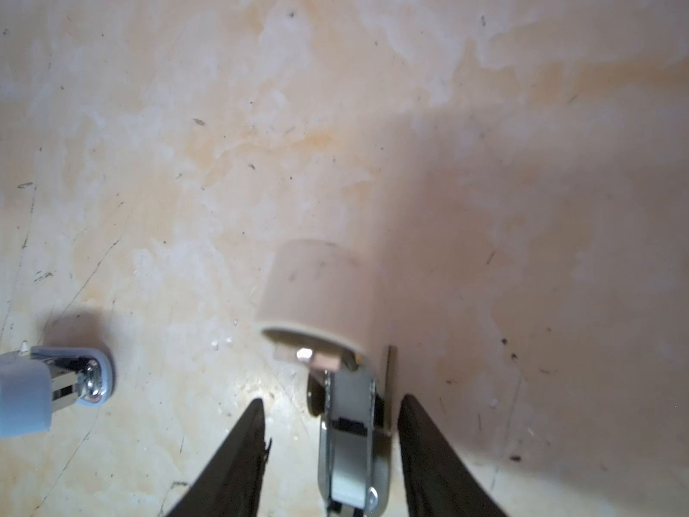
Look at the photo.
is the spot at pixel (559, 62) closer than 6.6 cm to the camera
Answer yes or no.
no

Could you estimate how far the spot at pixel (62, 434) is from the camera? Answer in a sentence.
It's roughly 16.1 cm from the lens.

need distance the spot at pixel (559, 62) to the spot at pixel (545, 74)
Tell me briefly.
Straight line: 0.5 cm.

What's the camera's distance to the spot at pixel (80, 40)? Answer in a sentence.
The depth is 14.2 cm.

